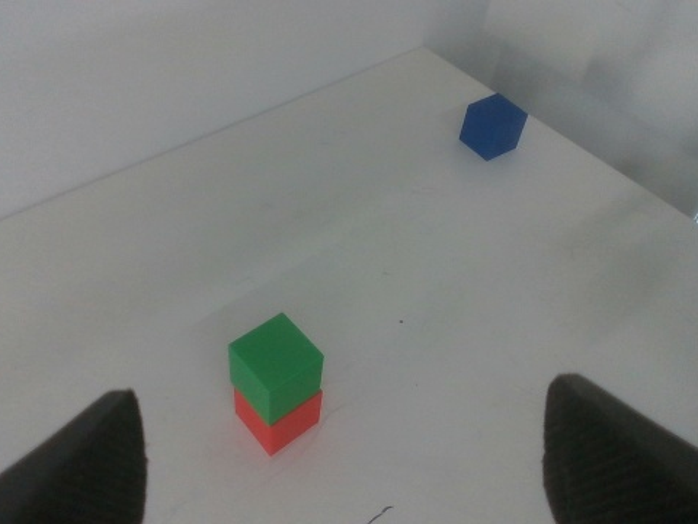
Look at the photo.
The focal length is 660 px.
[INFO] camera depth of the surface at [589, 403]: 10.3 cm.
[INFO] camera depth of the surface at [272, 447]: 52.9 cm.
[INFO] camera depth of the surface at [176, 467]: 52.6 cm.
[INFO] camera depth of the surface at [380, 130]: 86.5 cm.
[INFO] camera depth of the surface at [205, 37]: 71.8 cm.
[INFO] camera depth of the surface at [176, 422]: 55.4 cm.
